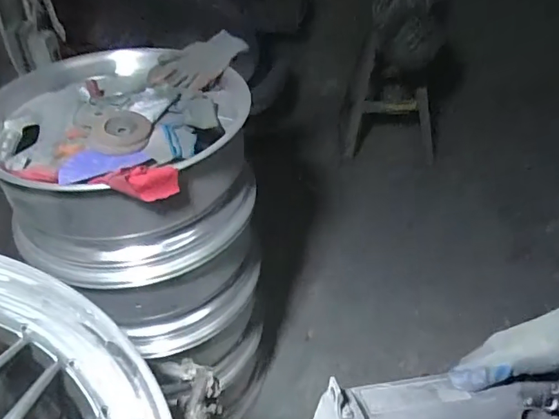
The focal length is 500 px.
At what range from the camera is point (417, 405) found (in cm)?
47.4

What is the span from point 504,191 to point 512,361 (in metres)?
1.68

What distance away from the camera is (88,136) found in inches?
32.99

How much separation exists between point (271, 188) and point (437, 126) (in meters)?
0.68

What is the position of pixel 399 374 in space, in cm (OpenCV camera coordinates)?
(41.4, 57.1, 173.4)

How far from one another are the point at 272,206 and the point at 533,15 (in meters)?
1.02

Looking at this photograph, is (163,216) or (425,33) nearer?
(163,216)

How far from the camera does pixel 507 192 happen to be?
6.570 ft

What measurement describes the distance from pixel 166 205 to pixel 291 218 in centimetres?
106.8

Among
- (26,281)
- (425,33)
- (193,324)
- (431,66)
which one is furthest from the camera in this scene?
(431,66)

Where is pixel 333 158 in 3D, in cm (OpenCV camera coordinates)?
(20.9, -19.6, 194.0)

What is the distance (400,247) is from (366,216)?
0.590ft

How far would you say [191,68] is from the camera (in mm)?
1047

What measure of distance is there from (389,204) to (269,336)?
0.81 m

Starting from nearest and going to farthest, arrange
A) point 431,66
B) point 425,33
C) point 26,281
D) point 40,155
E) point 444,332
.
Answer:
point 26,281 → point 40,155 → point 425,33 → point 431,66 → point 444,332

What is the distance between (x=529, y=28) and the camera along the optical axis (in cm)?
150.0

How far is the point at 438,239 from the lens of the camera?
6.544 ft

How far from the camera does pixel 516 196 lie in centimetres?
200.4

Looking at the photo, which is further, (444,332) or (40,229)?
(444,332)

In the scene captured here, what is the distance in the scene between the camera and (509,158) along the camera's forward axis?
2017mm

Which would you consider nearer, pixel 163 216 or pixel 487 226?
pixel 163 216

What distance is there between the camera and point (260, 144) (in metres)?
1.79

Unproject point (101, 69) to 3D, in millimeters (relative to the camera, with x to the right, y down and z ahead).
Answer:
(-373, -294, 1053)
